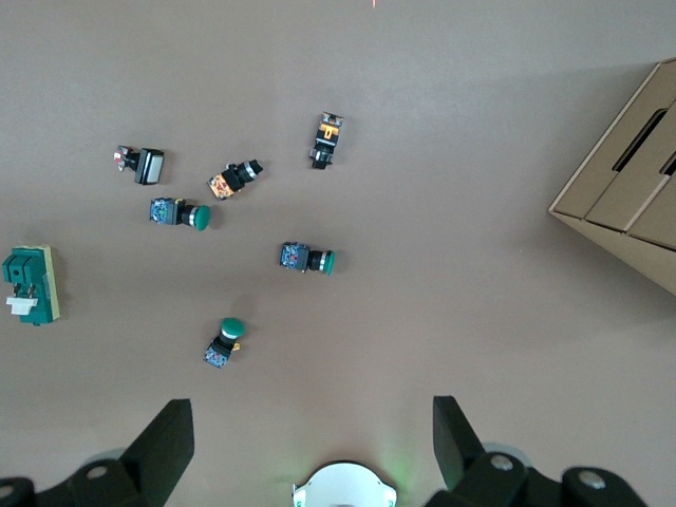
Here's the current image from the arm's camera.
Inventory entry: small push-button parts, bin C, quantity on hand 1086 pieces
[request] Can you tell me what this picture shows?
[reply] A robot gripper looks down on a plain grey surface with several small electronic-looking parts scattered on the left and a brown cardboard box on the right.
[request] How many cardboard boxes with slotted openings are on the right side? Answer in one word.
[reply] One
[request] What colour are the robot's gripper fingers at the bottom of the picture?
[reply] Black
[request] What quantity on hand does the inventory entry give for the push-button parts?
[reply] The entry gives a quantity on hand of 1086 pieces.
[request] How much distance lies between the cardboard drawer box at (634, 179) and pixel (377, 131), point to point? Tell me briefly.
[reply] Best guess: 32.5 centimeters.
